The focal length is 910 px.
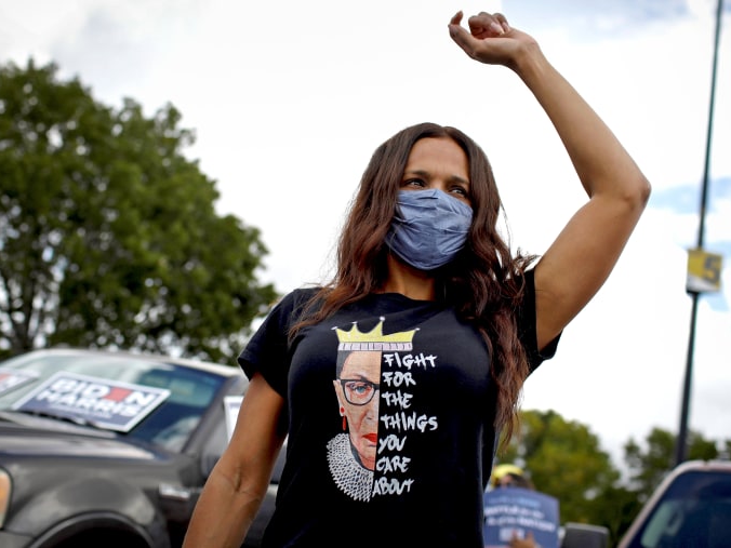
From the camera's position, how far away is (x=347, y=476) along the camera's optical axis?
1.93m

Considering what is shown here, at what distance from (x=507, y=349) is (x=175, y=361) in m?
3.33

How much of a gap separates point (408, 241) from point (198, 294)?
79.7 ft

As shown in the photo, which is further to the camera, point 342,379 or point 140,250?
point 140,250

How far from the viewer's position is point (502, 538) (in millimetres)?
5887

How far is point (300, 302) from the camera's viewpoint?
7.50ft

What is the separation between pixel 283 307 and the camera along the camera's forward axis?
2.29 metres

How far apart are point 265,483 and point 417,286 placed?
621 mm

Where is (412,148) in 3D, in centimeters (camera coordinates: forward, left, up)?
(239, -12, 33)

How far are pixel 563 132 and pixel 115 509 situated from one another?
264cm

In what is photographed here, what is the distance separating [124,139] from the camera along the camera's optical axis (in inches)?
1001

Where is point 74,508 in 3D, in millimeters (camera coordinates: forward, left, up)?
(3654, 1162, -936)

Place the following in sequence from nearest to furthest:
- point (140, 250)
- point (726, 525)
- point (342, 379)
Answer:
point (342, 379) → point (726, 525) → point (140, 250)

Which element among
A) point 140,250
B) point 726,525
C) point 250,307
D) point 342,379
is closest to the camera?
point 342,379

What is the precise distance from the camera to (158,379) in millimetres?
4858

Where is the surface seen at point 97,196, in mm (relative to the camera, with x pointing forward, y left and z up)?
(23887, 6979, 2031)

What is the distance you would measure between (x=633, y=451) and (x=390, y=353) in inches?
2922

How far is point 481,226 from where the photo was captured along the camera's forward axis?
2276 millimetres

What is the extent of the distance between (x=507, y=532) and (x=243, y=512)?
403 centimetres

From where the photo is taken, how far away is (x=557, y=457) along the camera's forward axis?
6456 centimetres

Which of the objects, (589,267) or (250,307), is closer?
(589,267)

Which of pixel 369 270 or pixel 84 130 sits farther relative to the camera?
pixel 84 130

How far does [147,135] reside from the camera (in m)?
26.9
